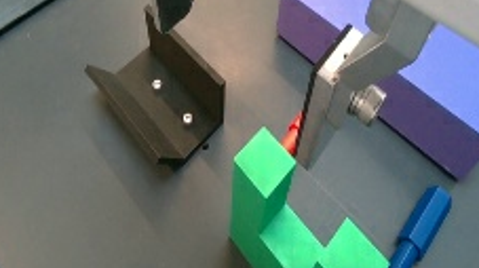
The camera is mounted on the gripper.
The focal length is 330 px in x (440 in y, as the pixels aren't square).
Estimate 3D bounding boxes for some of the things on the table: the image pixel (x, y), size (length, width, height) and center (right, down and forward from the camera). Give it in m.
1. black metal bracket: [167, 98]; [0.125, 0.088, 0.046]; [-0.088, -0.031, 0.337] m

